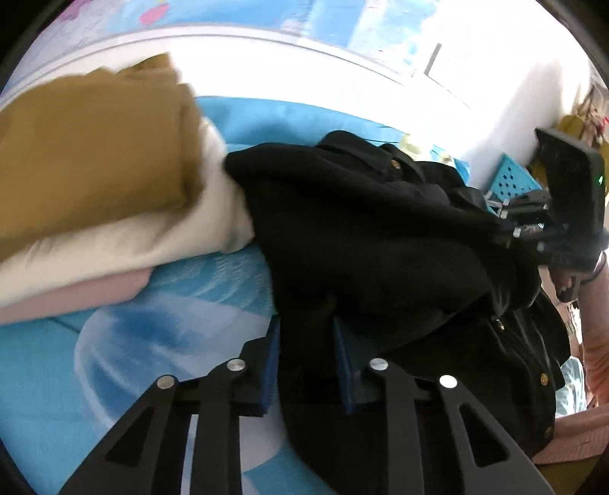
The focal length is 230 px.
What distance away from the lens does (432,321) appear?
0.119 m

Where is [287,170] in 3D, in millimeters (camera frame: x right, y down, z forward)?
(-9, -49, 127)

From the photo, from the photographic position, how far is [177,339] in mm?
112

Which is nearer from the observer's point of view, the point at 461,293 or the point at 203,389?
the point at 203,389

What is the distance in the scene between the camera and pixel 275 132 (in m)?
0.296

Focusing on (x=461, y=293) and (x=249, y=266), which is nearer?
(x=461, y=293)

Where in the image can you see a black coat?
[361,229]

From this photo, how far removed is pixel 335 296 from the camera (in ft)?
0.390

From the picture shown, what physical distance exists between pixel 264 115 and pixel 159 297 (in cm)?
27.3

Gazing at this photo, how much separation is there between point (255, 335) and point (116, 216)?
0.324 ft

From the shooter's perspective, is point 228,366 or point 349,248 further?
point 349,248

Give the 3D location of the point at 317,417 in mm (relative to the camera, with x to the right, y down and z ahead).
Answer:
(7, 81, 96)

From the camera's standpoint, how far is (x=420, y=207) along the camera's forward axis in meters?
0.124

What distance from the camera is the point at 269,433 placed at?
0.306 feet

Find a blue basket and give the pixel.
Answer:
(510, 183)

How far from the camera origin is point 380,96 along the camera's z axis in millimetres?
322

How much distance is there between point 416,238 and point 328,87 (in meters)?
0.296

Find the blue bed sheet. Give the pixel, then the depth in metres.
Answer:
(152, 324), 0.112 metres

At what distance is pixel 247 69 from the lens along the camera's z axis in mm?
228

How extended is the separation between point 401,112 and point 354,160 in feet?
0.794
